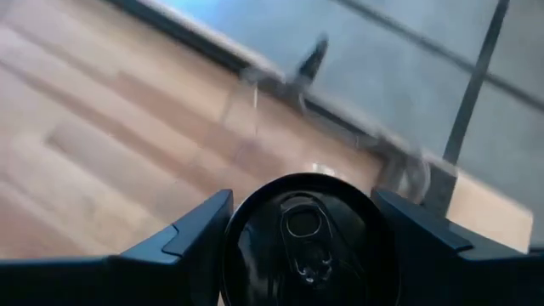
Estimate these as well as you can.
Along the camera's viewing axis, the spot at (84, 175) is 27.9 cm out.
Relative to the camera, the spot at (388, 162) sits at a depth of 31.9 cm.
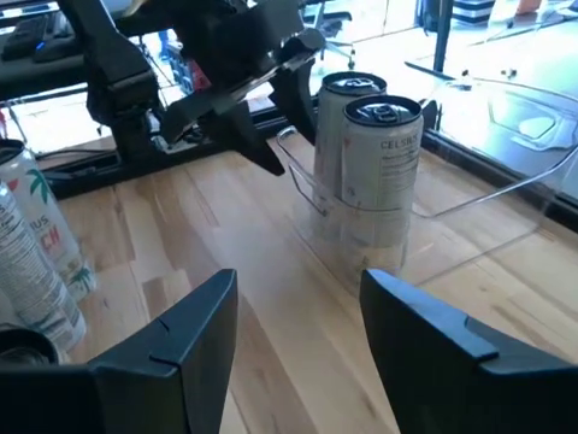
Along the camera's viewing axis, the spot at (89, 276) is 37.6 cm out.
Relative to the camera, the spot at (181, 305) sits at a depth of 8.0 cm.
